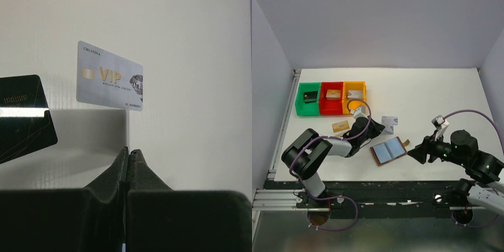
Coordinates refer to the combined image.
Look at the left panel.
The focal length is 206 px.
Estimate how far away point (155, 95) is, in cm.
26.0
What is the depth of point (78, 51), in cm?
17.8
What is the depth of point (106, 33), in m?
0.202
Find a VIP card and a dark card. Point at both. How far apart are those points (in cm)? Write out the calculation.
VIP card: at (110, 77), depth ~ 20.5 cm
Dark card: at (9, 123), depth ~ 13.7 cm
Gap in the image plane ~ 7.5 cm
Depth gap = 20.5 - 13.7 = 6.8 cm
Distance = sqrt(gap in the image plane**2 + depth gap**2) = sqrt(7.5**2 + 6.8**2) = 10.1 cm
